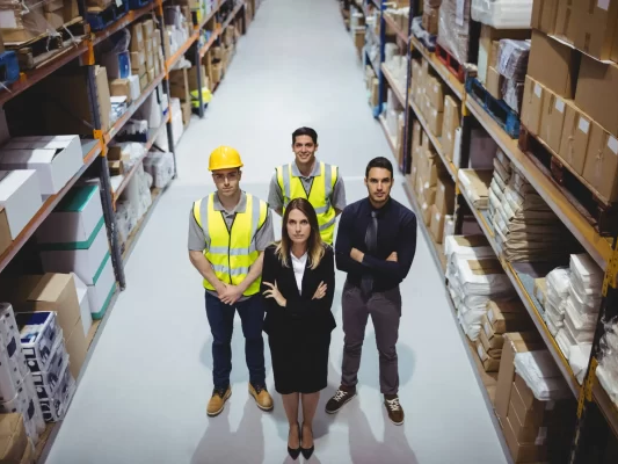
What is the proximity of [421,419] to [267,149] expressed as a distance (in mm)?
5151

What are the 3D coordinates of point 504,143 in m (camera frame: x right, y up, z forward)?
(1.14, 0.52, 3.52)

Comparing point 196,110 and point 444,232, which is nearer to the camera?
point 444,232

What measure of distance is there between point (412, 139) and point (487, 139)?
240cm

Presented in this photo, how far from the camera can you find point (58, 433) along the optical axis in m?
3.57

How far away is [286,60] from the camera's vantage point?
1321 cm

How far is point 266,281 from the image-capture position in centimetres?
304

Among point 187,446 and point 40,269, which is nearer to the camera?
point 187,446

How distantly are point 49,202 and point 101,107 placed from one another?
3.92 feet

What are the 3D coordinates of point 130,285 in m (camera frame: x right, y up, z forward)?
(-1.50, -0.45, 5.10)

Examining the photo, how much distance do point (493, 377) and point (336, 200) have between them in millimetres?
1518

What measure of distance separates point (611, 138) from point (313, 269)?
1.42 m

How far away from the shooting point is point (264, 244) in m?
3.33

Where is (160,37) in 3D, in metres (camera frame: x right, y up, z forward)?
(-1.66, 2.18, 6.79)

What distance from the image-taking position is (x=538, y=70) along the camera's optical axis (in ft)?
9.94

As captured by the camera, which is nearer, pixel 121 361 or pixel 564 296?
pixel 564 296

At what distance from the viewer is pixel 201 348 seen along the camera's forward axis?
170 inches

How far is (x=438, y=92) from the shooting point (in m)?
5.42

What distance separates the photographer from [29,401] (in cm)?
332

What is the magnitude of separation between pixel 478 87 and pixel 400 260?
1732mm

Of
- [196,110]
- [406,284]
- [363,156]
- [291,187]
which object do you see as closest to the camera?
[291,187]

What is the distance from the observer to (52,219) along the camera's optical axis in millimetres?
4179

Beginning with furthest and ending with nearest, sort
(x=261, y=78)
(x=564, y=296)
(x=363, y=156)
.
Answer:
(x=261, y=78)
(x=363, y=156)
(x=564, y=296)
